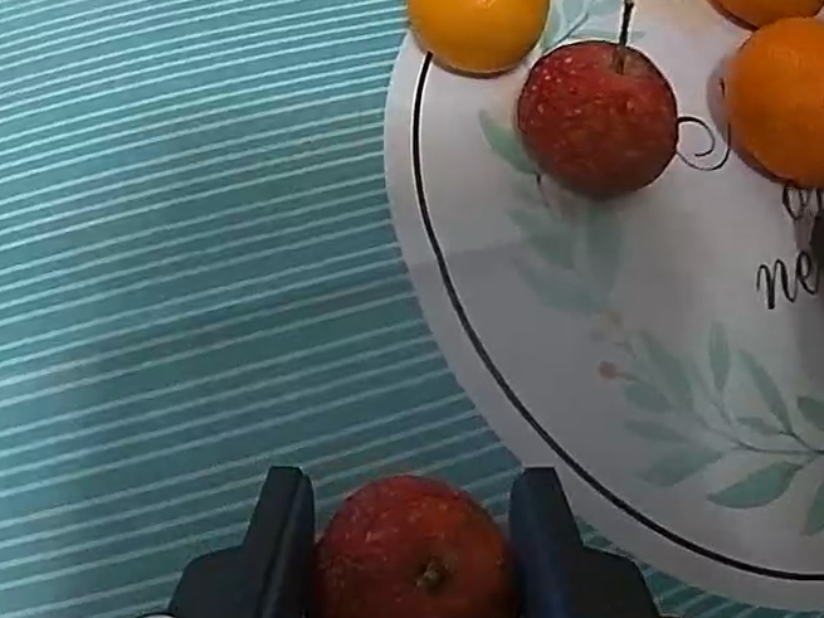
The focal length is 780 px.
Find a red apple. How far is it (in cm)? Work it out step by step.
Location: (595, 111)
Opposite edges: (564, 44), (632, 190)
Size in the image = √((632 - 564)² + (190 - 44)²) = 161 px
True size ≈ 3.4 cm
Distance = focal length × true size / size in the image = 780 × 3.4 / 161 = 16.5 cm
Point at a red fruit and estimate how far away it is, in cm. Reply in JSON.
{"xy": [414, 606], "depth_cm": 9.9}
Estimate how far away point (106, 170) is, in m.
0.16
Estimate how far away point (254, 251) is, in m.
0.15
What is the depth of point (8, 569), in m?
0.12
